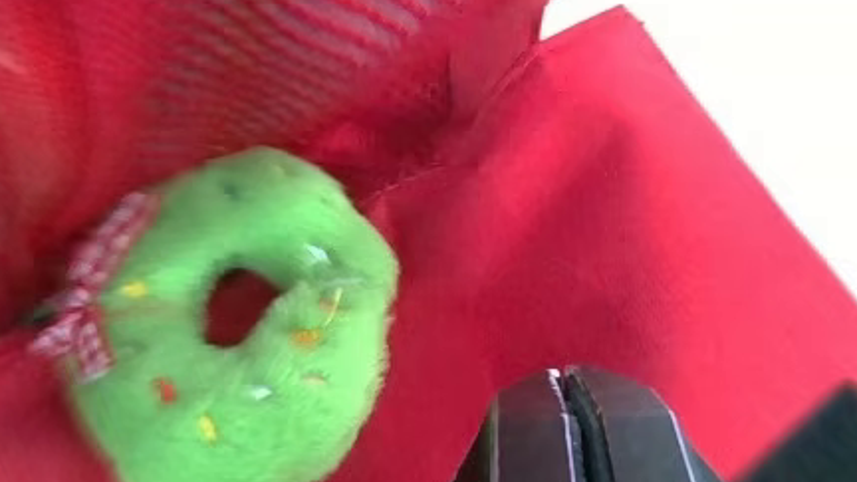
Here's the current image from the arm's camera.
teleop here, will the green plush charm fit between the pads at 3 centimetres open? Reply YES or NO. NO
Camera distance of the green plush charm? 11.9 centimetres
